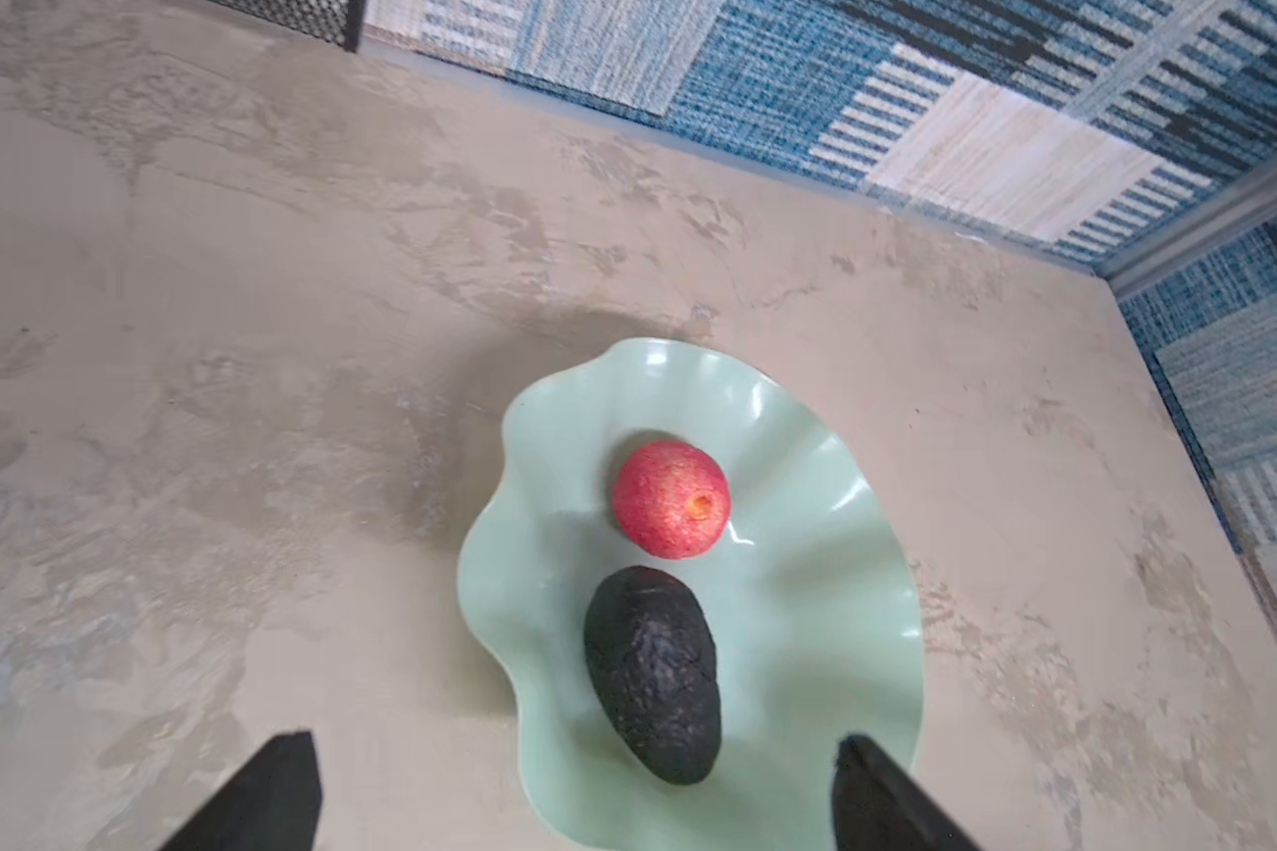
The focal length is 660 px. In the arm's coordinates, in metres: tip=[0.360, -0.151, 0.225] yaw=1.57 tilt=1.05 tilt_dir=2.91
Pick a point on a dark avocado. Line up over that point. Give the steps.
Dark avocado: pixel (649, 636)
Spot straight below the gripper: (369, 811)
Gap right in the picture ≈ 0.093 m
Gap up in the picture ≈ 0.055 m
Picture right, in the arm's axes = (cos(yaw), sin(yaw)) = (cos(1.57), sin(1.57)) = (0.001, 1.000)
Picture up, in the arm's axes = (-sin(yaw), cos(yaw)) = (-1.000, 0.001)
Move = gap right × picture right + gap up × picture up = 0.093 × (0.001, 1.000) + 0.055 × (-1.000, 0.001) = (-0.055, 0.093) m
Target = tip + move = (0.360, -0.151) + (-0.055, 0.093) = (0.305, -0.058) m
Distance to move = √((-0.055)² + 0.093²) = 0.108 m
Lined up before the move (within 0.02 m)? 0.108 ≥ 0.02, so no
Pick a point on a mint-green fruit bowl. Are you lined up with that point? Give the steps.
Mint-green fruit bowl: pixel (799, 583)
Spot straight below the gripper: (369, 811)
Gap right in the picture ≈ 0.207 m
Gap up in the picture ≈ 0.097 m
Picture right, in the arm's axes = (cos(yaw), sin(yaw)) = (cos(1.57), sin(1.57)) = (0.001, 1.000)
Picture up, in the arm's axes = (-sin(yaw), cos(yaw)) = (-1.000, 0.001)
Move = gap right × picture right + gap up × picture up = 0.207 × (0.001, 1.000) + 0.097 × (-1.000, 0.001) = (-0.097, 0.207) m
Target = tip + move = (0.360, -0.151) + (-0.097, 0.207) = (0.263, 0.056) m
Distance to move = √((-0.097)² + 0.207²) = 0.229 m
Lined up (within 0.02 m)? 0.229 ≥ 0.02, so no
